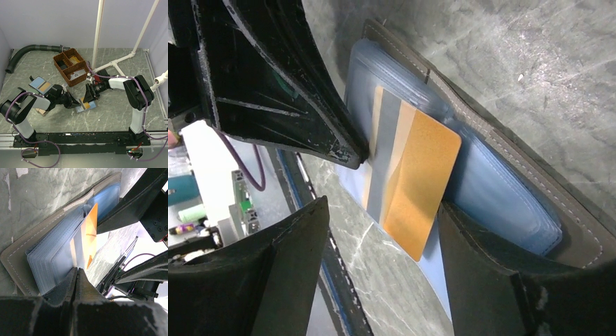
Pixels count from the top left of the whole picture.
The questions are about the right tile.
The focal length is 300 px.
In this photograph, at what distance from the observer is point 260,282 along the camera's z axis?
74 millimetres

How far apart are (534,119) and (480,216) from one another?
0.046 m

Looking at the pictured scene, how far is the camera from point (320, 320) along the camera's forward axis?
17.86 inches

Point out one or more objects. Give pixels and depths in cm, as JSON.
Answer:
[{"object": "orange credit card", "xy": [424, 178], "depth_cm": 14.4}]

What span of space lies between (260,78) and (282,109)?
1.9 centimetres

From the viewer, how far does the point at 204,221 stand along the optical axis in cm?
249.7

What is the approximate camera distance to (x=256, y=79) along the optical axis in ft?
0.519

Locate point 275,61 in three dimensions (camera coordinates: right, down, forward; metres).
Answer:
(-0.053, -0.049, 0.138)

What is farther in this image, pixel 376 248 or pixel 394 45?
pixel 376 248

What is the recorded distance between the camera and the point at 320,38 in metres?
0.230

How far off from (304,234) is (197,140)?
306.4 cm

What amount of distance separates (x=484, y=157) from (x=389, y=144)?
5.4 centimetres

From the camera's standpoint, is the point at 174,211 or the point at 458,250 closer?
the point at 458,250

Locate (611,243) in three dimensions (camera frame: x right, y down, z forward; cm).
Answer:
(7.0, 2.4, 9.5)

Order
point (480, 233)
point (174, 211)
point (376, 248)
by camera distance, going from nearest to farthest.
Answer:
point (480, 233), point (376, 248), point (174, 211)

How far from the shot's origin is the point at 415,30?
14.4 centimetres

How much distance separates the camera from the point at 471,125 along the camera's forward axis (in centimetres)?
12.9

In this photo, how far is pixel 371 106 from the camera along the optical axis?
0.523 feet
